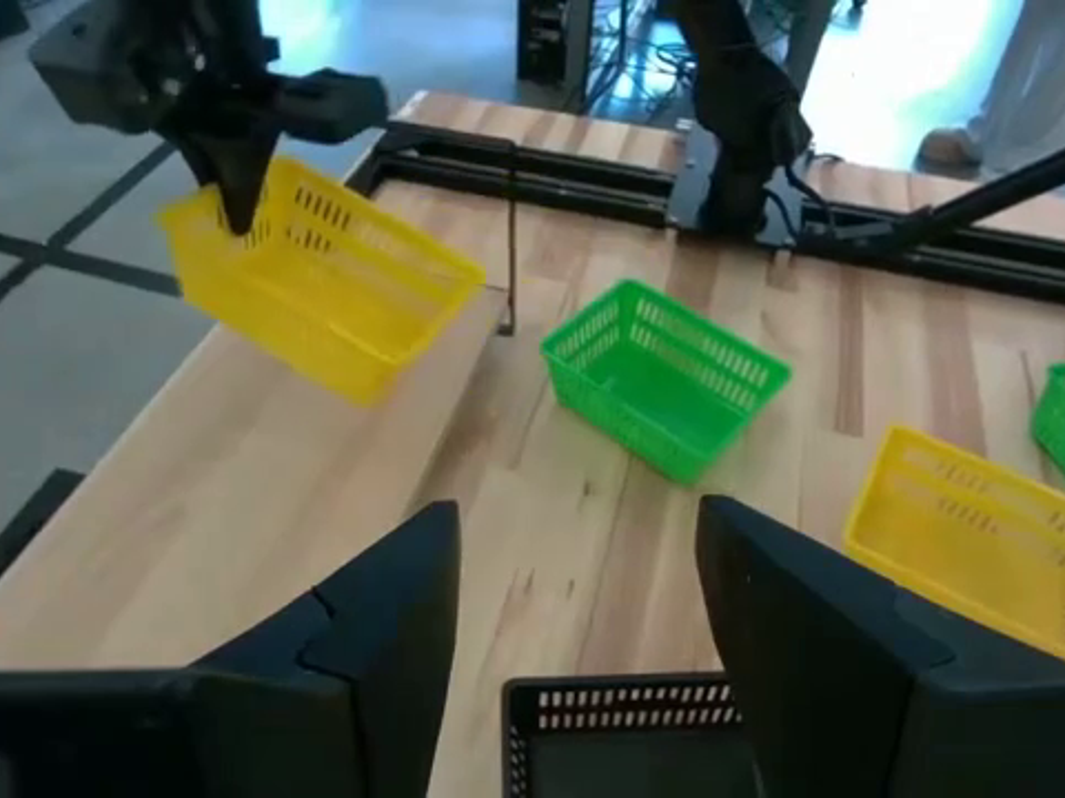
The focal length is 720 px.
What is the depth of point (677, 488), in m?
0.52
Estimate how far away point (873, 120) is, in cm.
257.3
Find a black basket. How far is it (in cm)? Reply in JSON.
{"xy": [609, 734], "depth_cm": 40.4}
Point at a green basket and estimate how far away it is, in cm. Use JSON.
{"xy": [660, 375], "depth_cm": 58.5}
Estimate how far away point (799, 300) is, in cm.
65.2
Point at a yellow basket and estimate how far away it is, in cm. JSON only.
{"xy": [1008, 553], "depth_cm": 47.9}
